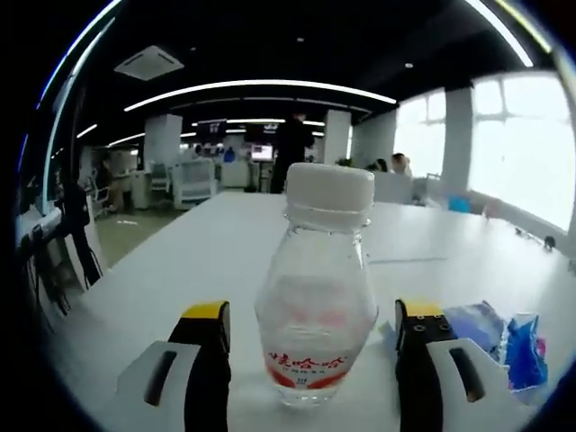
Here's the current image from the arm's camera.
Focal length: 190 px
Of the spot at column 346, row 104 and the spot at column 203, row 192, the one farther from the camera is the spot at column 346, row 104.
From the spot at column 161, row 211 to the spot at column 239, row 166 it is 2.30 metres.
Given the spot at column 424, row 131 and the spot at column 361, row 203, the farther one from the lens is the spot at column 424, row 131.
Relative to the camera, the spot at column 161, row 211 sits at a depth of 2.78 metres.
The camera sees the spot at column 208, row 139 at a depth of 2.90 metres.
The straight-line distance between the spot at column 424, row 131 and the spot at column 361, row 203 is 3.97 metres.
The distance between the lens and the spot at column 239, row 166 is 4.47 metres.
